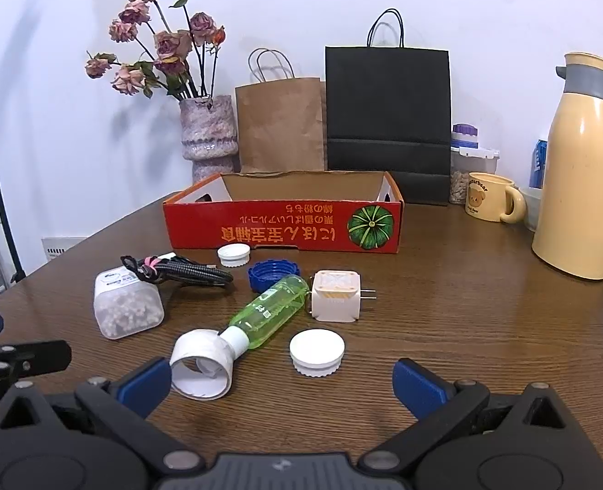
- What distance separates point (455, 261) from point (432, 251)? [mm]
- Straight line: 40 millimeters.
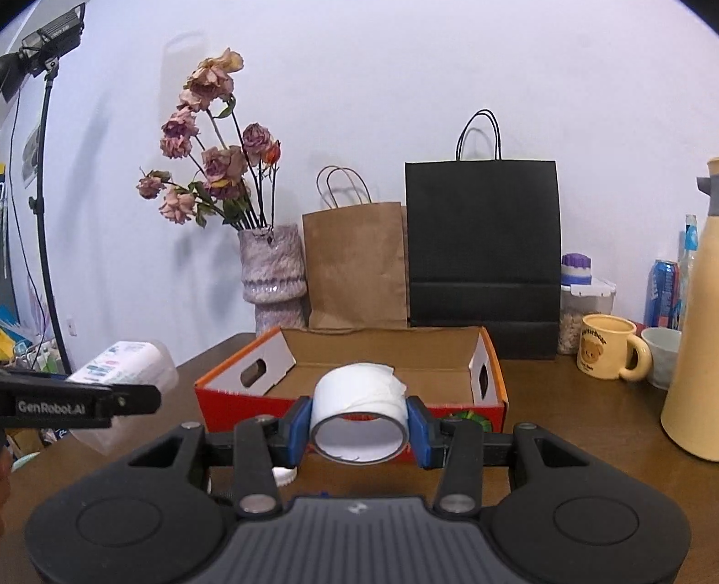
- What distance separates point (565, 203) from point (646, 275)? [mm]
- Straight line: 232 millimeters.
